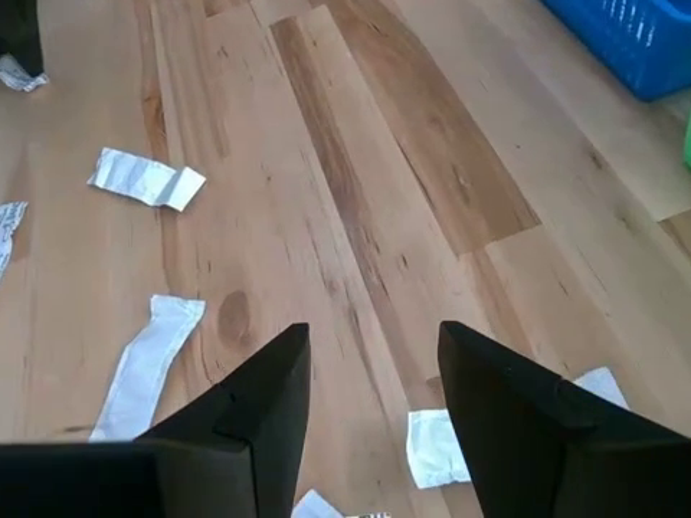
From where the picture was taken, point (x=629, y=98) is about 24.6 centimeters away.
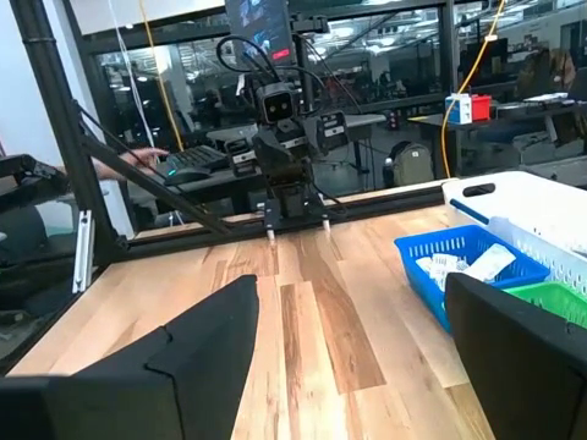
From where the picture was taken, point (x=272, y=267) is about 62.0 centimeters away.
